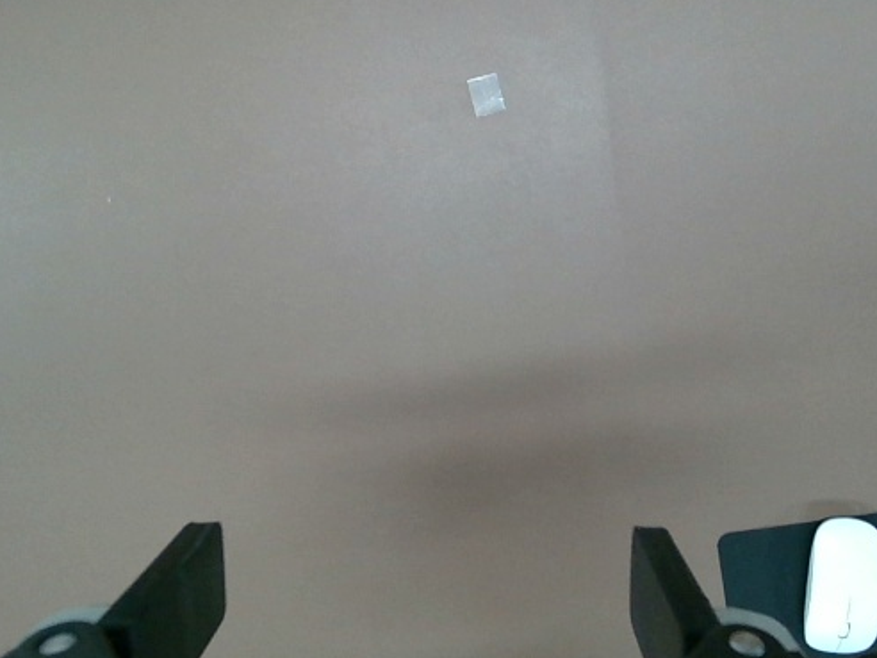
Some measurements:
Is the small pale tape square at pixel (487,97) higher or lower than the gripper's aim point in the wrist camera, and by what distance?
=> You need 6.8 inches up.
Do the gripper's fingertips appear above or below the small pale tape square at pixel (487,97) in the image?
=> In the image, the gripper's fingertips are below the small pale tape square at pixel (487,97).
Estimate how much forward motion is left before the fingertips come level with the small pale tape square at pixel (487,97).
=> 15.5 inches from the fingertips.
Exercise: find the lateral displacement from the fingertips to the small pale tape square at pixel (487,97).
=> Best guess: 0.8 inches right.
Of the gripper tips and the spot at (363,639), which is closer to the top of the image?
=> The gripper tips are closer to the top edge than the spot at (363,639).
